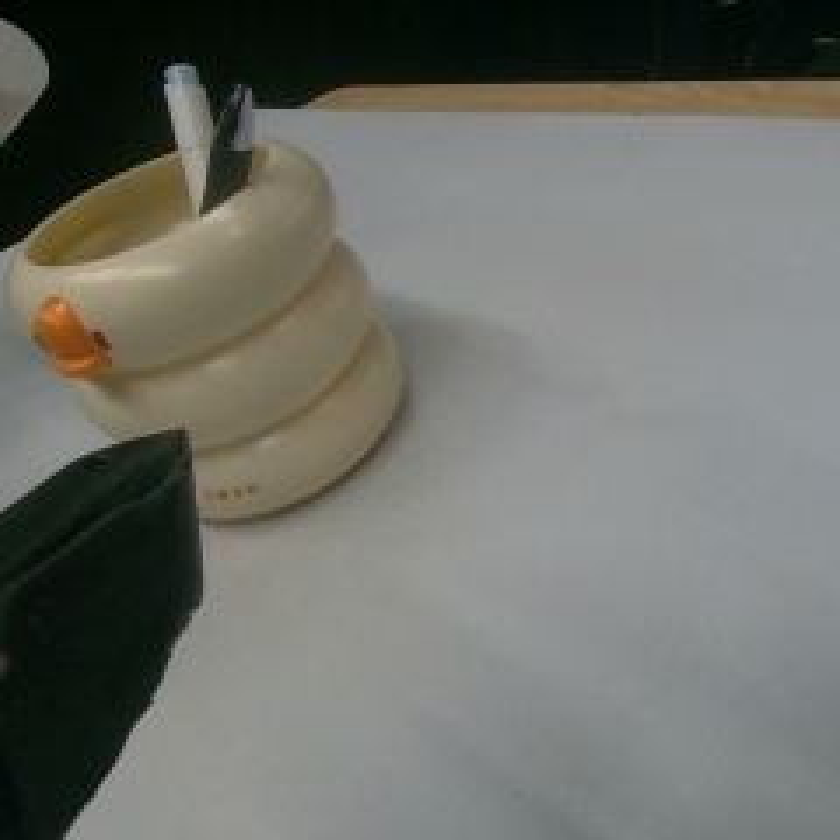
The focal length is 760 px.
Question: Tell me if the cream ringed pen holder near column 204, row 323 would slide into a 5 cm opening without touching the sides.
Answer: No.

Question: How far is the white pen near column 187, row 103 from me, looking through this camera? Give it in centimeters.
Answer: Roughly 24.3 cm.

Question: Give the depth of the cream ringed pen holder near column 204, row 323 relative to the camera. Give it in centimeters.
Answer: 20.4 cm or so.

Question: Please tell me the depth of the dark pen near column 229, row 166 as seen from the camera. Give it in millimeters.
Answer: It's about 208 mm away.

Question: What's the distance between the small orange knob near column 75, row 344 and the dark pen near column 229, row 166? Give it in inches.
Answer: Straight line: 2.5 in.

